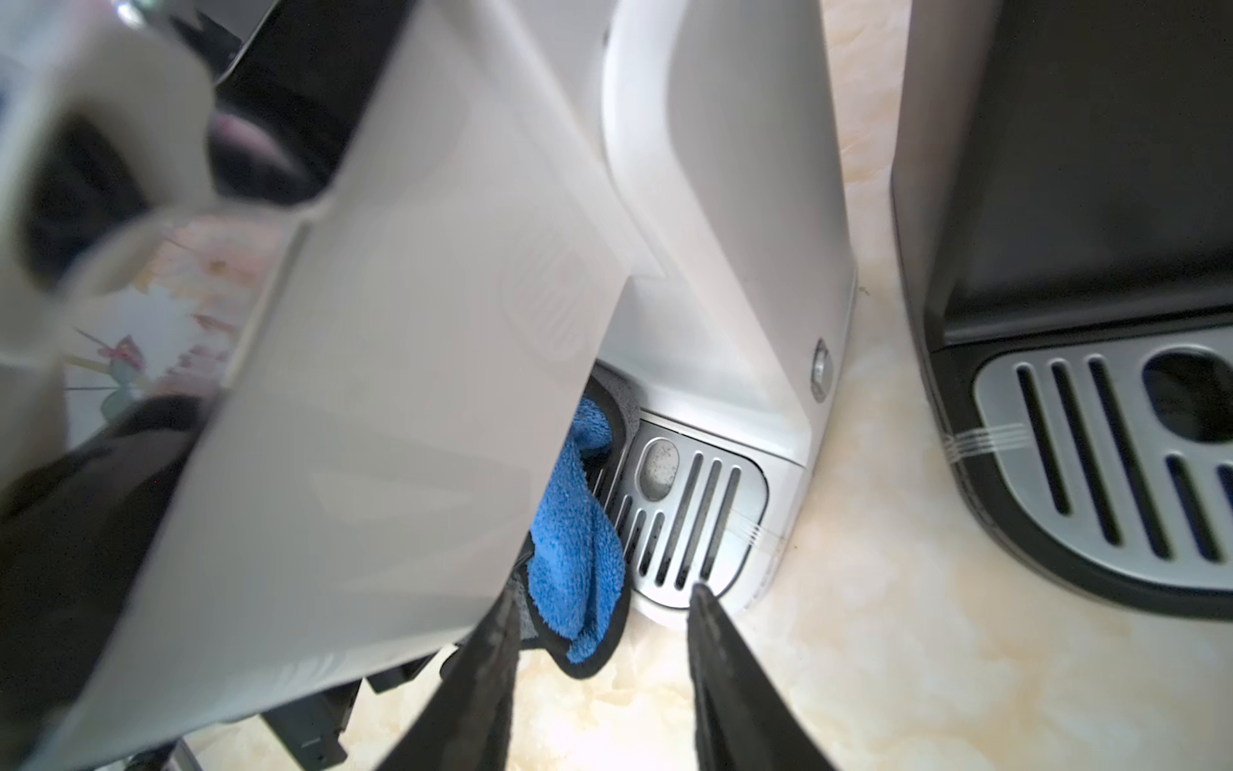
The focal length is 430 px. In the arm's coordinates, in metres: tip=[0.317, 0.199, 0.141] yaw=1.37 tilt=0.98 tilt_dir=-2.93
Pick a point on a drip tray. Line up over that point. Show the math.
Drip tray: pixel (688, 514)
Going straight down, the gripper lands at: (731, 594)
Gap right in the picture ≈ -0.016 m
Gap up in the picture ≈ 0.029 m
Picture right, in the arm's axes = (cos(yaw), sin(yaw)) = (cos(1.37), sin(1.37)) = (0.199, 0.980)
Picture up, in the arm's axes = (-sin(yaw), cos(yaw)) = (-0.980, 0.199)
Move = gap right · picture right + gap up · picture up = -0.016 · (0.199, 0.980) + 0.029 · (-0.980, 0.199) = (-0.032, -0.010) m
New position = tip + move = (0.317, 0.199) + (-0.032, -0.010) = (0.285, 0.189) m
Length of the move = √((-0.032)² + (-0.010)²) = 0.034 m
Lined up before the move (within 0.02 m)? 0.034 ≥ 0.02, so no
